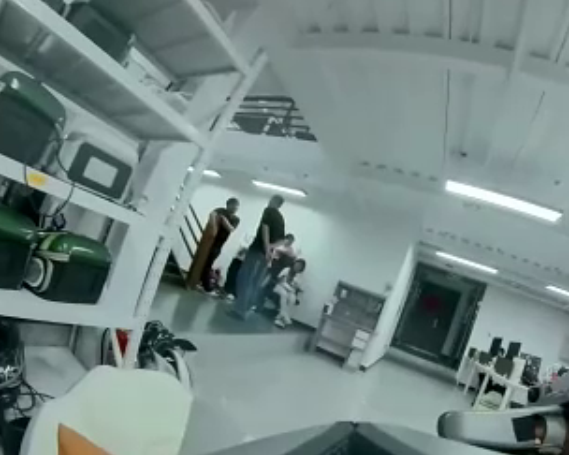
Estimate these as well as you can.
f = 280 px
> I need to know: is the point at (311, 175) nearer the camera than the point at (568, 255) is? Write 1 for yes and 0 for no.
0
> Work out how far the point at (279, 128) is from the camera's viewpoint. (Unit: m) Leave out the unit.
5.22
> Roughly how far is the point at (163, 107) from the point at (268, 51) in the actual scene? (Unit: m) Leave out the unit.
1.53
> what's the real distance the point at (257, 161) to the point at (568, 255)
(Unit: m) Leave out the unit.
5.68
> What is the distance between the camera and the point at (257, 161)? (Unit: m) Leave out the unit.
5.69
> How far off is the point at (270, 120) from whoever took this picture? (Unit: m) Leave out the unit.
5.37
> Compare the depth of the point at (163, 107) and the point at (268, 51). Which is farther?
point at (268, 51)
